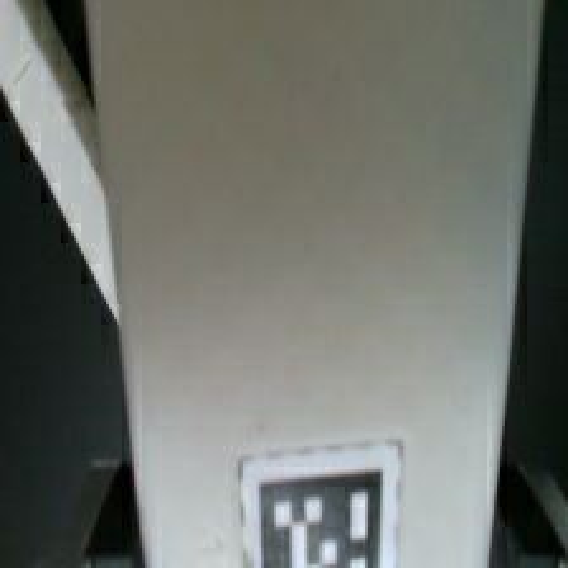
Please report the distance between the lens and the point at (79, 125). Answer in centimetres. 19.4
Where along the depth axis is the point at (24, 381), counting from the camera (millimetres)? 238
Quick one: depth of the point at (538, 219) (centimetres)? 24.9
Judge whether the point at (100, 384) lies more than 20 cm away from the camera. Yes
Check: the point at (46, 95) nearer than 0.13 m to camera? No
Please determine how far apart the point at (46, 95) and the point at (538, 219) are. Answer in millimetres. 276
